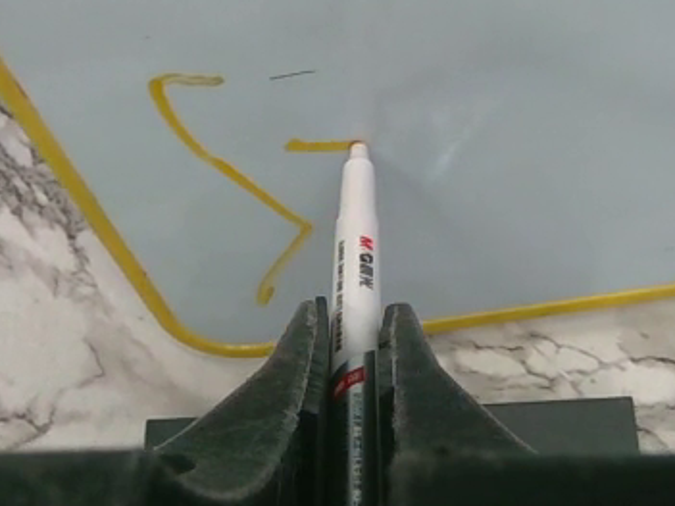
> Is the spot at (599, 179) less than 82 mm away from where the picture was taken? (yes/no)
no
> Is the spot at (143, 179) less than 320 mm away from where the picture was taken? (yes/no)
yes
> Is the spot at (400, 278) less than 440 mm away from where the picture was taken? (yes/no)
yes
